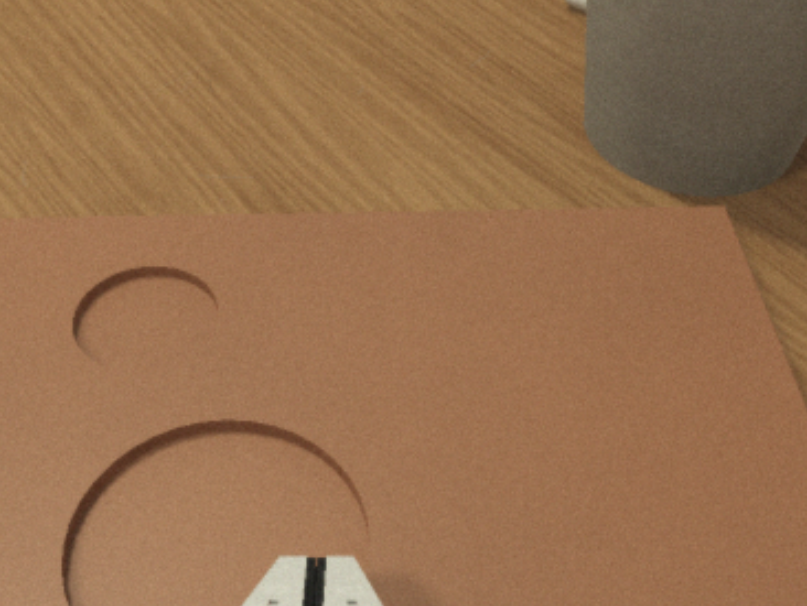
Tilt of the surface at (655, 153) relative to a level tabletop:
83°
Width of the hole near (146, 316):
1.2 inches
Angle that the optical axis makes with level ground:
46°
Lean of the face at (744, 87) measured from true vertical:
7°
